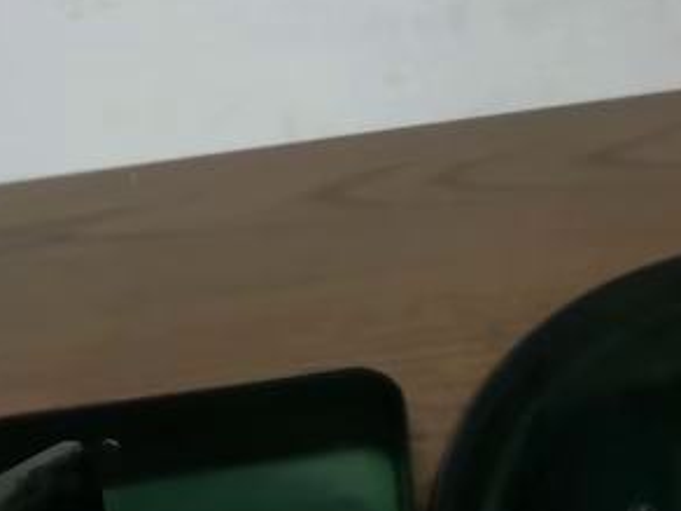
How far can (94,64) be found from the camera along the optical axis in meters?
0.58

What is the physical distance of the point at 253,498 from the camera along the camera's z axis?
318 millimetres

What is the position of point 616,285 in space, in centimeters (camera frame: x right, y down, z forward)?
(13.7, 1.5, 36.2)

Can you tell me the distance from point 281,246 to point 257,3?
193mm

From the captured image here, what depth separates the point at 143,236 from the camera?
1.728 ft

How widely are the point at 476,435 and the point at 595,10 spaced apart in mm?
392

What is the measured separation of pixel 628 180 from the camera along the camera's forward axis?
481mm

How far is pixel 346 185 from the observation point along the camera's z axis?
541 mm

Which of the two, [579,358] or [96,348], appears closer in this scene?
[579,358]

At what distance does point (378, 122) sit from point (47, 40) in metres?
0.25

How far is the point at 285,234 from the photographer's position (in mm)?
497

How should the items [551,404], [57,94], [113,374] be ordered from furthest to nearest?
[57,94]
[113,374]
[551,404]

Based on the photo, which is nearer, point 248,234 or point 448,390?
point 448,390

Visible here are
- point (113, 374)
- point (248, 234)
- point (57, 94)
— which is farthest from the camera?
point (57, 94)

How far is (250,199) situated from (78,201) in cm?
13.7

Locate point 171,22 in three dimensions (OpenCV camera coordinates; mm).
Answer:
(-121, -171, 566)

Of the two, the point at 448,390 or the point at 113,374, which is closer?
the point at 448,390

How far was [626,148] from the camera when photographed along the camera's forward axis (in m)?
0.52

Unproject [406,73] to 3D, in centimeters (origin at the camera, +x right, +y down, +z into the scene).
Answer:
(5.3, -14.2, 58.5)

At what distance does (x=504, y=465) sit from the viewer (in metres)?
0.29

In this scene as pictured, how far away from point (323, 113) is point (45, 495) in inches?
20.95

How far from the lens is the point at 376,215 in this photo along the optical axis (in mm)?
498

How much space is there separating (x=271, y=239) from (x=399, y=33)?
19.5 cm
